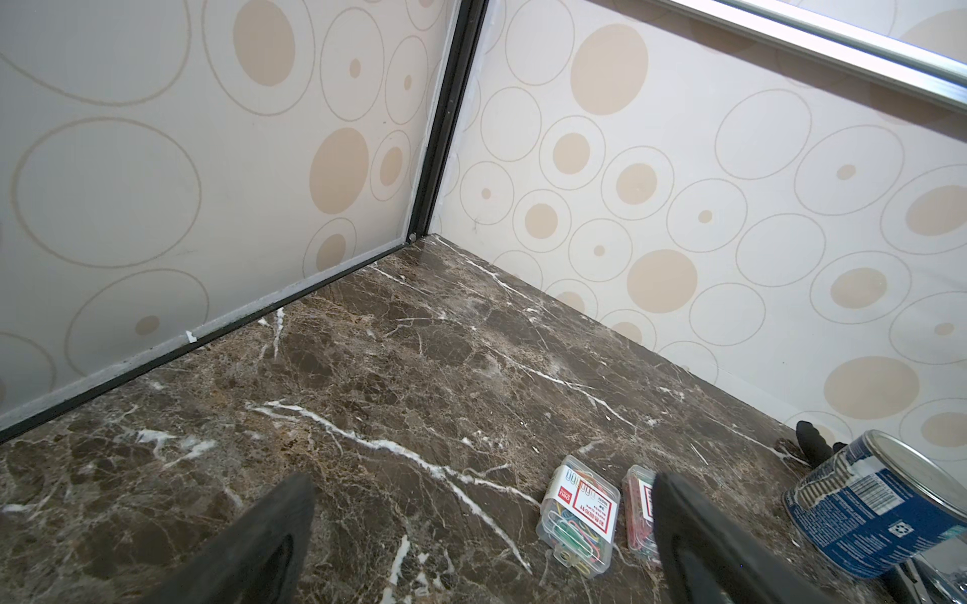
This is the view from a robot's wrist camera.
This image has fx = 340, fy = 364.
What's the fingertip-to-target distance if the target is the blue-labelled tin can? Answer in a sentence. The gap from the gripper tips to the blue-labelled tin can is around 0.448 m.
